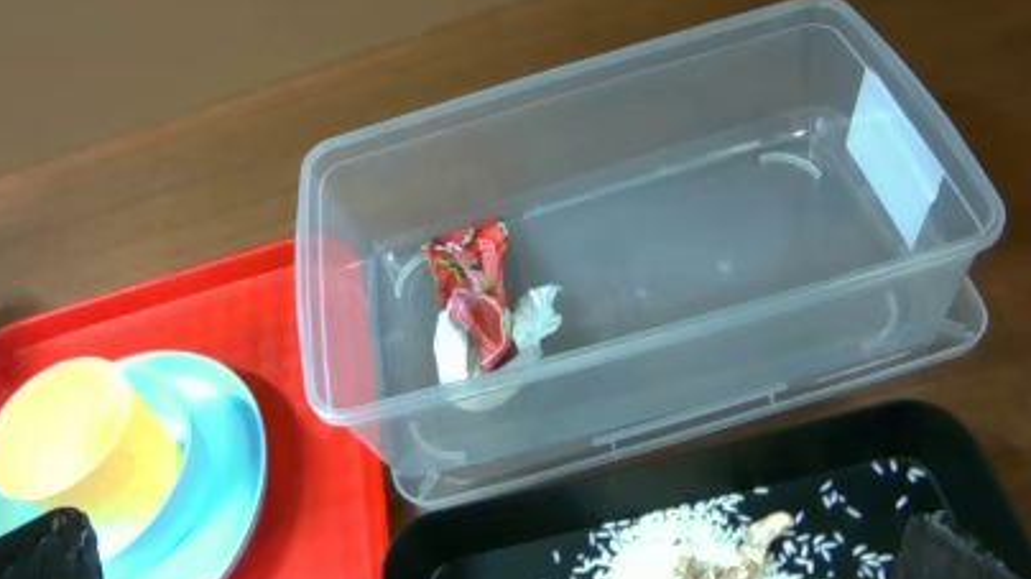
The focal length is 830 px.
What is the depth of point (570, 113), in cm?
48.2
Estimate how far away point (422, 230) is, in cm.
53.1
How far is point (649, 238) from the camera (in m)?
0.50
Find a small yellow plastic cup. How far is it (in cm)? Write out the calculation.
Position in the image: (80, 452)
Edge pixels: (11, 401), (168, 491)
Size in pixels = √((168 − 11)² + (491 − 401)²) = 181 px
Physical size ≈ 9.3 cm
Distance from the camera = focal length × physical size ÷ size in pixels = 830 × 9.3 ÷ 181 = 42.6 cm
